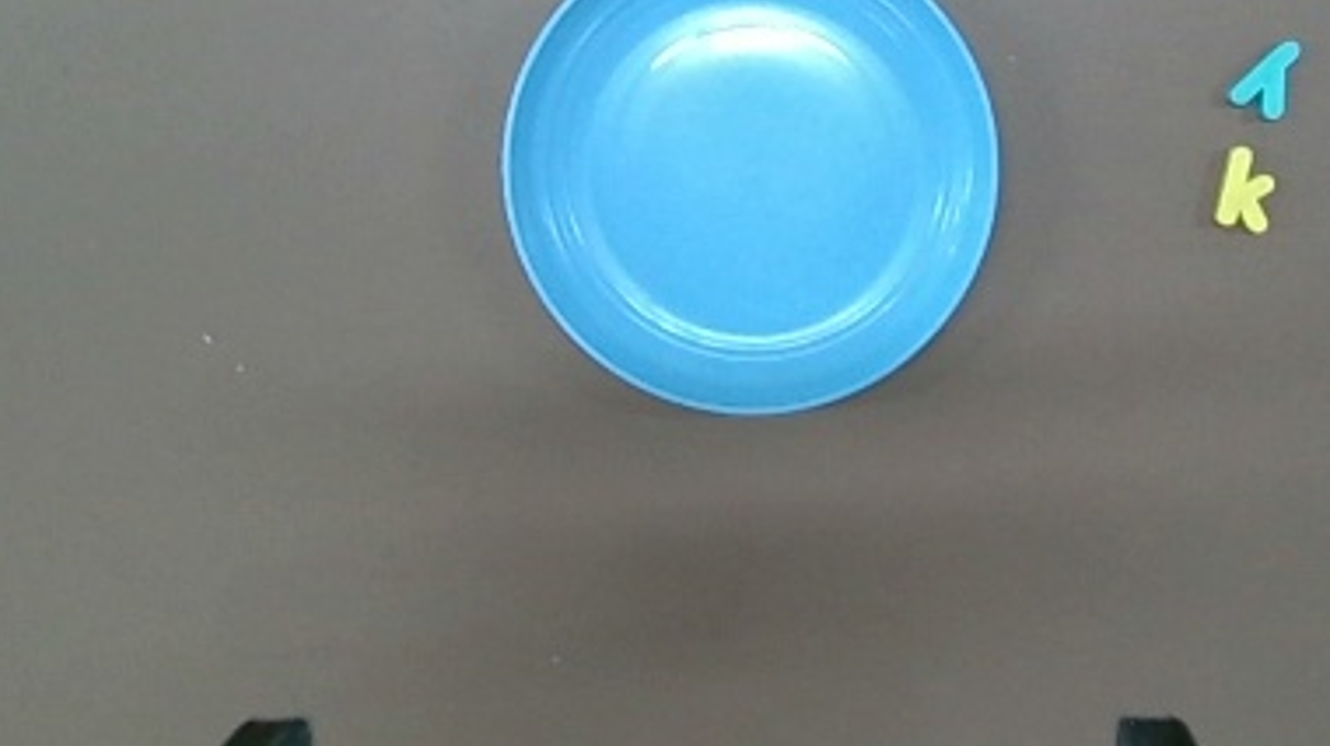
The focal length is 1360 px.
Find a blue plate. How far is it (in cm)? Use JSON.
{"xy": [750, 131], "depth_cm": 55.7}
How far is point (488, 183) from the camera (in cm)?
56.3
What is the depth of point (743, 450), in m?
0.577
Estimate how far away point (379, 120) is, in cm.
55.9
